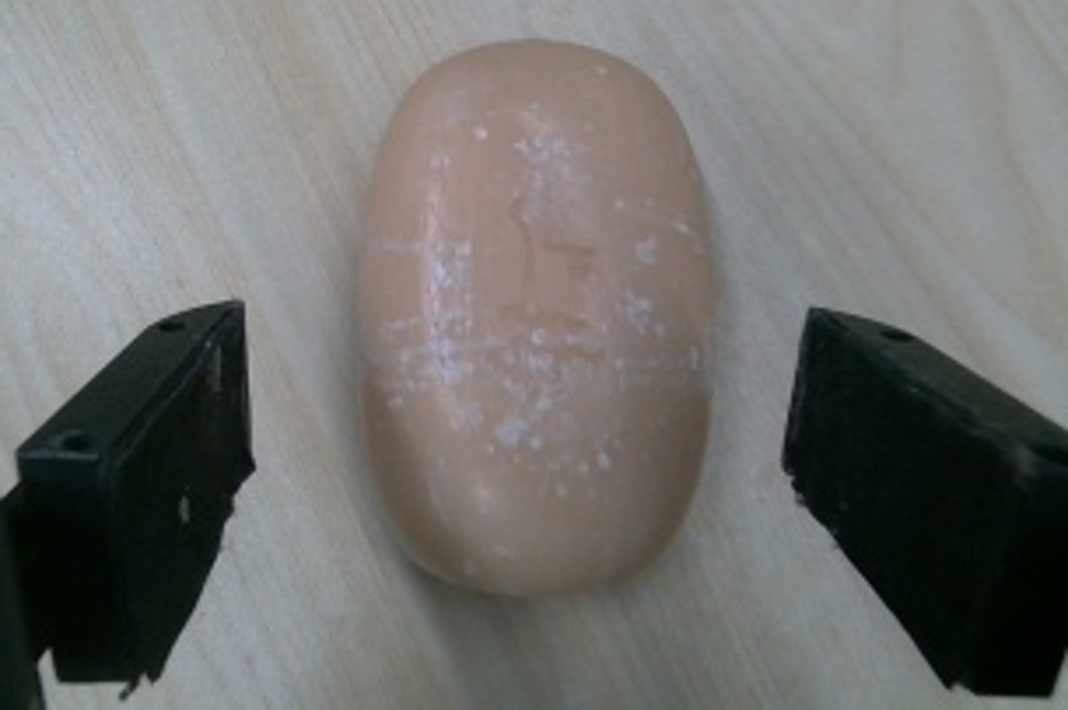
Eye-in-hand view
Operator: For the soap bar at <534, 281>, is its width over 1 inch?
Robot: Yes.
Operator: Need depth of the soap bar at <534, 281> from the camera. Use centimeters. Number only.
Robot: 11.7
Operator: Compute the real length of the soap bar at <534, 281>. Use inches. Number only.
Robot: 3.5
